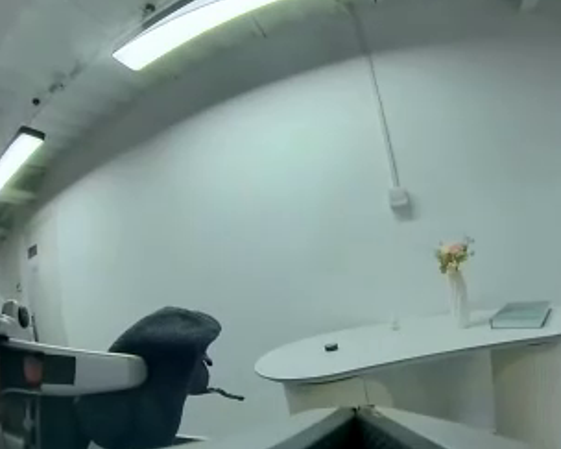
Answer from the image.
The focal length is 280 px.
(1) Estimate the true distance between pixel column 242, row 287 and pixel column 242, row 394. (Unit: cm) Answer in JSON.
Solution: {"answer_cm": 62}
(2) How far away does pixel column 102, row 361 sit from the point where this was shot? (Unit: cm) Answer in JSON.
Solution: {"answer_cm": 18}
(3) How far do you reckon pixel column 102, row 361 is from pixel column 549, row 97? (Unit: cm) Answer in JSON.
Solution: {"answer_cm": 185}
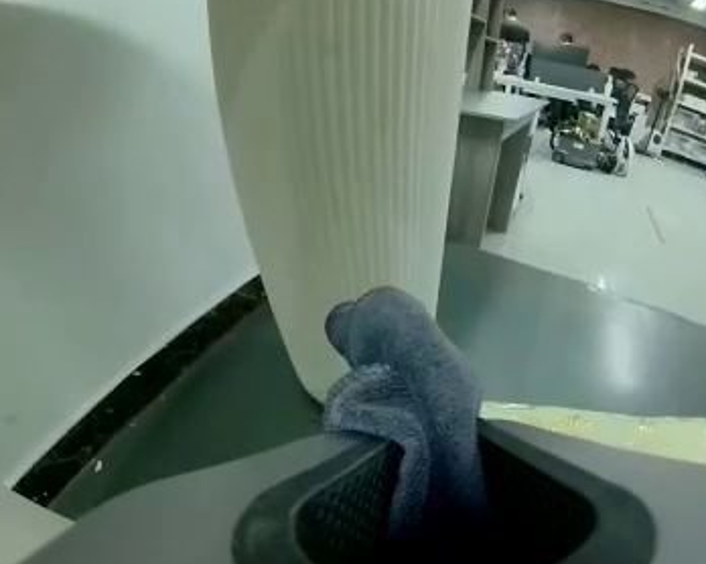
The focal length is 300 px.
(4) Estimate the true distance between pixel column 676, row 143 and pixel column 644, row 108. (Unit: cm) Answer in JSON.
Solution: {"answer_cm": 80}
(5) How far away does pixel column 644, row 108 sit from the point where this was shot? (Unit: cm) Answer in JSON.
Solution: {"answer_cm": 302}
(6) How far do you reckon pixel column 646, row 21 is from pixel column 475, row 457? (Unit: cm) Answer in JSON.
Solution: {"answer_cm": 613}
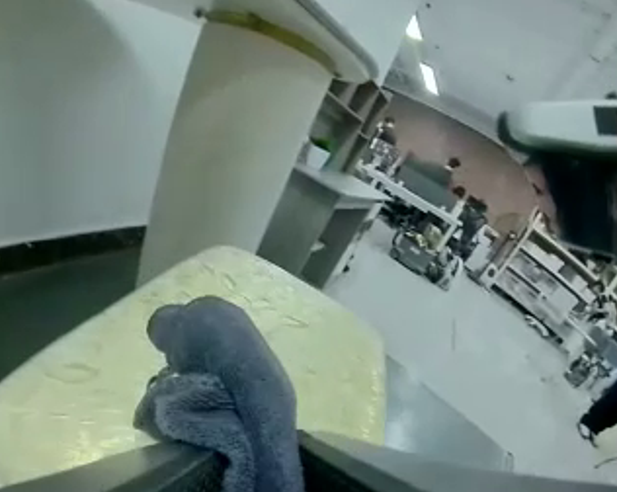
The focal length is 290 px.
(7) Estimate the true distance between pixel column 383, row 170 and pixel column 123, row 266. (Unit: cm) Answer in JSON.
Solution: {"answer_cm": 385}
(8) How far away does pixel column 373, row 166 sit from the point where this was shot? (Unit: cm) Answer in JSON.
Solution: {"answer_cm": 413}
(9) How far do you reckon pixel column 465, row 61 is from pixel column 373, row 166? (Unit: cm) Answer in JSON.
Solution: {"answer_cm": 214}
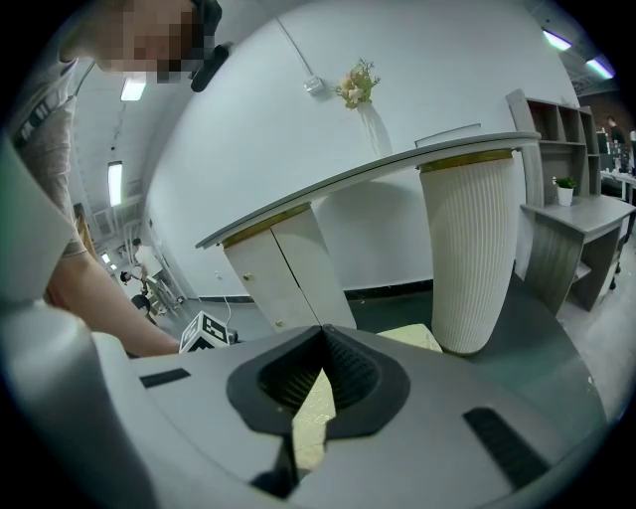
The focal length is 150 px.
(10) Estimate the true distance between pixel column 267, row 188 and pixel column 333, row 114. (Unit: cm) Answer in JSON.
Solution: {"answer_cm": 58}
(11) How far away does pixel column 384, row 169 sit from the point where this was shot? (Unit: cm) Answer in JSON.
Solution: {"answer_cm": 25}
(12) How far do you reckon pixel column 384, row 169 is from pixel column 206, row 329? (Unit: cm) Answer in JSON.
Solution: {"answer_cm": 41}
